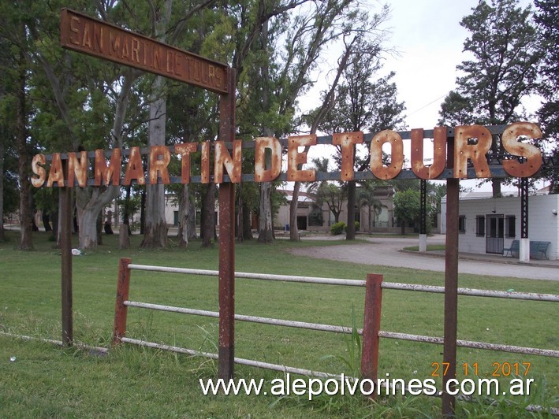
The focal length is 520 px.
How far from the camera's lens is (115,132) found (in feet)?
63.6

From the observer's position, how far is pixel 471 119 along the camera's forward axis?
112ft

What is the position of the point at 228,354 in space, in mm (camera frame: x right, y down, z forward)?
(-498, 1414, 5063)

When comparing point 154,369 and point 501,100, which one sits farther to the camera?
point 501,100

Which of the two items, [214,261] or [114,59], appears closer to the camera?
[114,59]

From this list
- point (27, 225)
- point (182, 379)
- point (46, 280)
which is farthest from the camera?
point (27, 225)

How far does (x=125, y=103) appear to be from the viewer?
19.0 metres

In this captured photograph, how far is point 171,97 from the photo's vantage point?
93.9ft

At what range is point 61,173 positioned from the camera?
258 inches

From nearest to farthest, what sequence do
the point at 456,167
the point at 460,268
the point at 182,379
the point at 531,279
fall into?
the point at 456,167, the point at 182,379, the point at 531,279, the point at 460,268

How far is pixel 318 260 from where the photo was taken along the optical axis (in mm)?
22905

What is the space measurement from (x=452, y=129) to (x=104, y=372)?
405cm

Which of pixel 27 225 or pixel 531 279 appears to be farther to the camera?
pixel 27 225

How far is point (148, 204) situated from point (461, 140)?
24118 millimetres

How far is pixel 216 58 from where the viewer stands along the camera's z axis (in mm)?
23643

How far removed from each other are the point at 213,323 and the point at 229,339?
3.19m

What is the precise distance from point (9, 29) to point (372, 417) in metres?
20.4

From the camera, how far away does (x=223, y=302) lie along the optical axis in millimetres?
5161

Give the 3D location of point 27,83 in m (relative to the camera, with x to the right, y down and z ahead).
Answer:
(-11.47, -5.75, 23.70)

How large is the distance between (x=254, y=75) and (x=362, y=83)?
14.7m

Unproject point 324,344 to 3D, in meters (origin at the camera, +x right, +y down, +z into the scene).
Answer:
(0.59, 1.78, 6.87)

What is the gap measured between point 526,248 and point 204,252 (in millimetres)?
15107

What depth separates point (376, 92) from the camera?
43.1m
